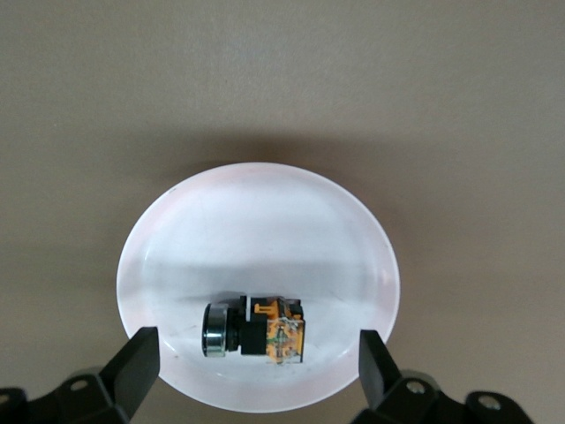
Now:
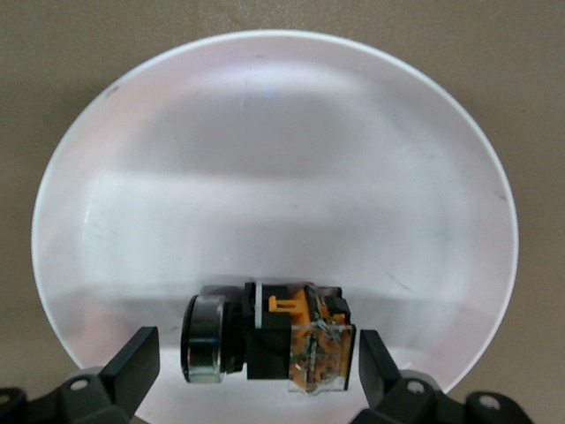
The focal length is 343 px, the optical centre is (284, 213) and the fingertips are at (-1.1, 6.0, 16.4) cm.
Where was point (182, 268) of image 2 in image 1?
[201, 287]
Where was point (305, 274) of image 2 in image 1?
[278, 291]
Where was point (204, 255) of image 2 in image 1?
[215, 279]
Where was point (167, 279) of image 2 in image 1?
[192, 293]
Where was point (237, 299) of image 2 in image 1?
[235, 306]
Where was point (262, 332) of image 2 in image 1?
[250, 324]
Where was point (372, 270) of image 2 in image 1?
[320, 289]
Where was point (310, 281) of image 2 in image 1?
[281, 295]
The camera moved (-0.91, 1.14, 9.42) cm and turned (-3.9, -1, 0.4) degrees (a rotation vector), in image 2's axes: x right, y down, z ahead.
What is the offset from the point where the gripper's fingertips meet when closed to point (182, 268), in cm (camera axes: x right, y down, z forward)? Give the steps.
In image 1: (201, 287)
Lens distortion: small
With the camera's turn undone = (201, 287) rotated by (3.9, 1, -0.4) degrees = (209, 263)
Shift in x = 209 - 182 = 27 px
Pixels from centre = 209 - 284 = -75 px
Depth = (focal length * move right - pixels from centre * move ahead) / shift = (343 * (-0.91) - (-75) * 9.42) / 27 = (-312.13 - (-706.5)) / 27 = 394.37 / 27 = 14.6 cm
Right of the camera = (x - centre x) * depth / focal length = (182 - 284) * 14.6 / 343 = -4.3 cm
Down from the camera = (y - centre y) * depth / focal length = (268 - 213) * 14.6 / 343 = 2.3 cm
From the fingertips = (right, down, depth) - fingertips = (-4.3, 2.3, 14.6) - (-1.1, 6.0, 16.4) = (-3.2, -3.7, -1.8) cm
Would the fingertips close on that exact spot? no
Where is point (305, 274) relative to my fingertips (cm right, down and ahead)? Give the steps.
In image 1: (278, 291)
Lens distortion: small
With the camera's turn undone = (278, 291) rotated by (3.9, 1, -0.4) degrees = (284, 267)
Shift in x = 284 - 305 = -21 px
Pixels from centre = 284 - 284 = 0 px
Depth = (focal length * move right - pixels from centre * move ahead) / shift = (343 * (-0.91) - 0 * 9.42) / (-21) = (-312.13 - 0) / (-21) = -312.13 / (-21) = 14.9 cm
Right of the camera = (x - centre x) * depth / focal length = (305 - 284) * 14.9 / 343 = 0.9 cm
Down from the camera = (y - centre y) * depth / focal length = (274 - 213) * 14.9 / 343 = 2.6 cm
From the fingertips = (right, down, depth) - fingertips = (0.9, 2.6, 14.9) - (-1.1, 6.0, 16.4) = (2.0, -3.4, -1.5) cm
Would the fingertips close on that exact spot? no
